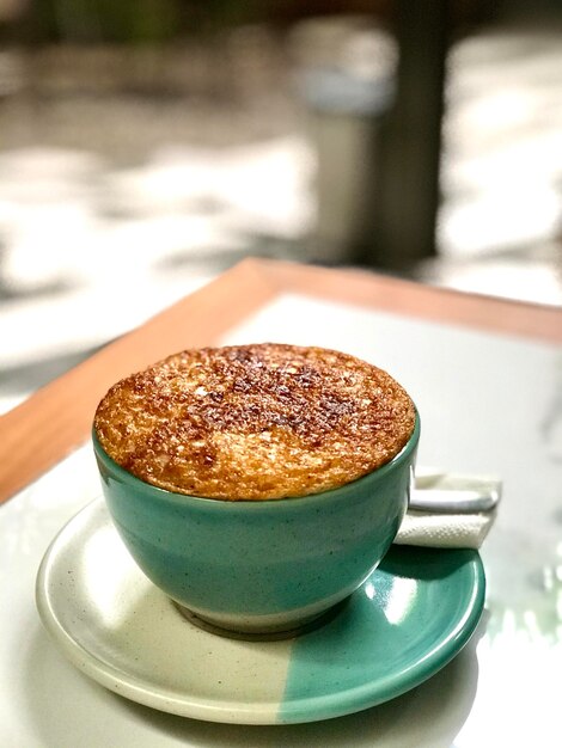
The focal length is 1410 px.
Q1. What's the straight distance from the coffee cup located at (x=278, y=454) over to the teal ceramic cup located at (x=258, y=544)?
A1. Approx. 29 millimetres

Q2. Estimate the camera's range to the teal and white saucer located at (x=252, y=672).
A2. Approx. 445 millimetres

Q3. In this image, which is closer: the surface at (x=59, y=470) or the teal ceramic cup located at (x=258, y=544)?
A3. The teal ceramic cup located at (x=258, y=544)

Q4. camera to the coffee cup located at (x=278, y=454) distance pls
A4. Approx. 436 millimetres

